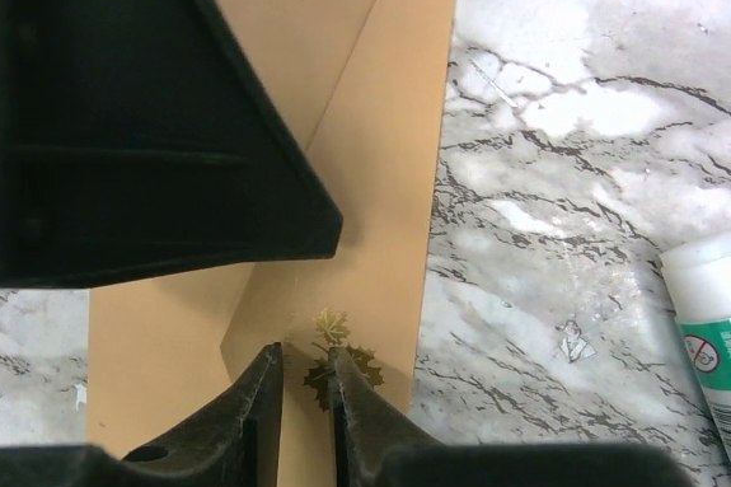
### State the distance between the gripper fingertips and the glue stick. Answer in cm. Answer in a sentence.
The glue stick is located 10.1 centimetres from the end effector's fingertips.

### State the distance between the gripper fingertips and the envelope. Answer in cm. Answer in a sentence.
The envelope is located 8.9 centimetres from the end effector's fingertips.

